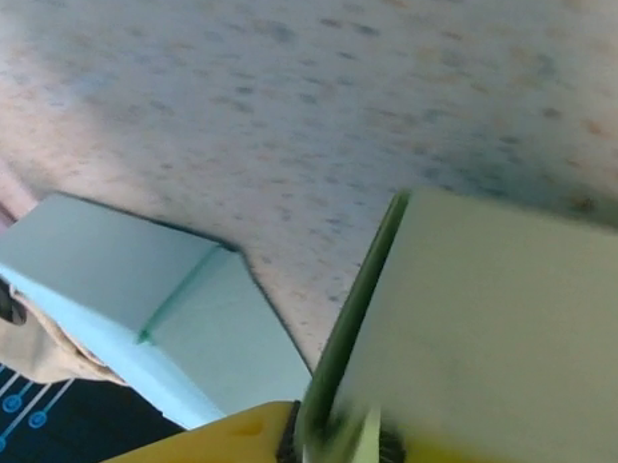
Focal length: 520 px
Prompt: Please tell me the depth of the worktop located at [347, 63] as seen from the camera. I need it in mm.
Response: 97 millimetres or so.

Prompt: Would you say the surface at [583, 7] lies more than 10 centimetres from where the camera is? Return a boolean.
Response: False

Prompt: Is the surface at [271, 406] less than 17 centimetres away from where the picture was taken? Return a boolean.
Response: True

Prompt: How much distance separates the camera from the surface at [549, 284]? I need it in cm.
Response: 7.5 centimetres, roughly.

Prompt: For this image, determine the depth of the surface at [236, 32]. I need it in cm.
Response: The depth is 10.5 centimetres.

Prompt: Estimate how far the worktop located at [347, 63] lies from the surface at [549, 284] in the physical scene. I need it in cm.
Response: Somewhere around 5.3 centimetres.

